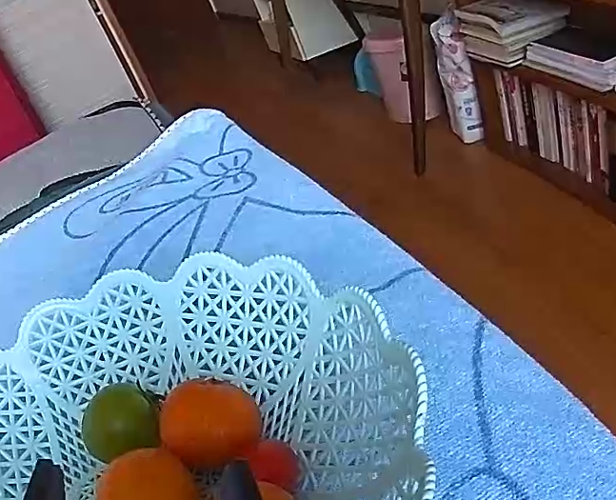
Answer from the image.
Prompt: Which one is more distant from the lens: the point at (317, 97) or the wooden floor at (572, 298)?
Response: The point at (317, 97).

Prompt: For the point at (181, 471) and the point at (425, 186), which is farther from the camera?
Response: The point at (425, 186).

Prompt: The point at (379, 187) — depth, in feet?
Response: 6.0 feet.

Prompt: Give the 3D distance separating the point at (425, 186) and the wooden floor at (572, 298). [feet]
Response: 2.1 feet.

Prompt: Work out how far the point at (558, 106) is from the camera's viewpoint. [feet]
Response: 4.9 feet.

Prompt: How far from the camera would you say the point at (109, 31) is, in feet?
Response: 10.2 feet.

